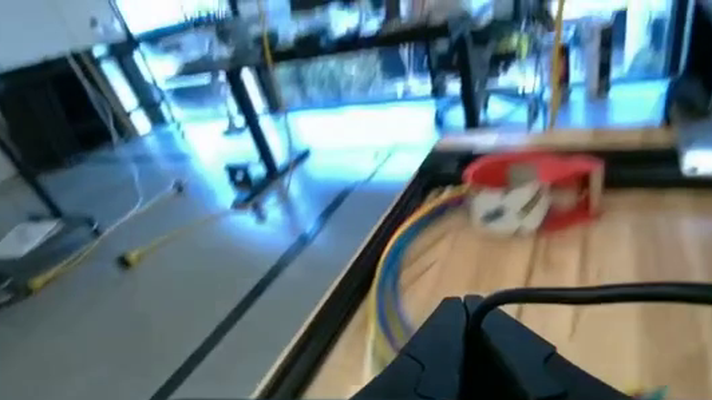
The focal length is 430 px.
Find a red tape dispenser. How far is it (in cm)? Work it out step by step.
Pixel: (534, 187)
Opposite edges: (470, 196), (602, 187)
Size in pixels = √((602 − 470)² + (196 − 187)²) = 132 px
Real size ≈ 12.7 cm
Distance from the camera = focal length × real size / size in pixels = 430 × 12.7 / 132 = 41.4 cm
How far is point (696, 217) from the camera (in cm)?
40.3
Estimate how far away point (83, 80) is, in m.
3.434
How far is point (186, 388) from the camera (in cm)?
145.4
